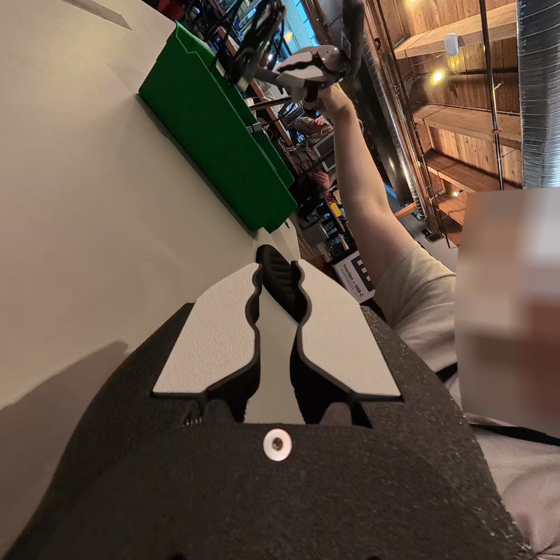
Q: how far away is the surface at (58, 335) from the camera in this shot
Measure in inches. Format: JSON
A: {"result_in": 5.1}
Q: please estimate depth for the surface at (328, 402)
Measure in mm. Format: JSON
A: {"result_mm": 68}
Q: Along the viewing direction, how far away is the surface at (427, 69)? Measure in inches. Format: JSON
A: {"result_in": 172.0}
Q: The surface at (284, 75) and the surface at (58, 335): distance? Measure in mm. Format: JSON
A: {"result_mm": 536}
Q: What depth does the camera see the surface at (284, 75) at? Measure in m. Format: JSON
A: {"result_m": 0.442}
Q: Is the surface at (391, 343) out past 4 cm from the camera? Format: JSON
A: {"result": true}
